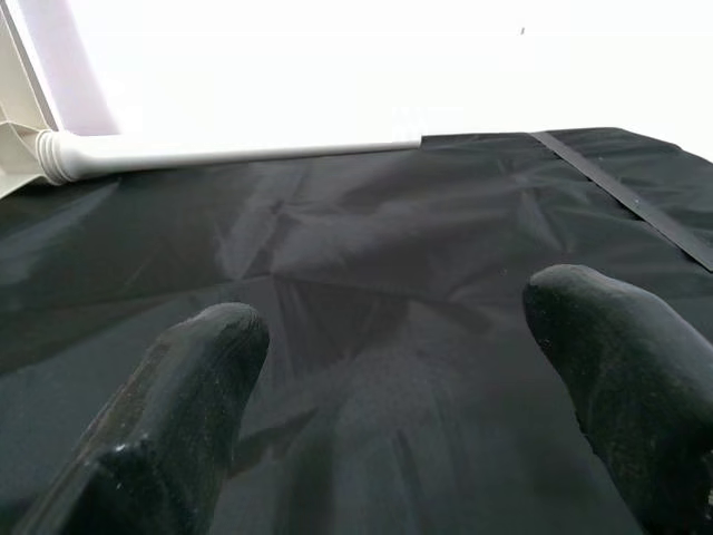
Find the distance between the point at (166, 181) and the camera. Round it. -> ~0.43 m
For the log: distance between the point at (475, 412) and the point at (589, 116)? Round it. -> ~0.42 m
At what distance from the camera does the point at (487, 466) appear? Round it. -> ~0.15 m
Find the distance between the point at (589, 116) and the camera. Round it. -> ~0.48 m
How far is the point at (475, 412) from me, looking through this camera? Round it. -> ~0.17 m
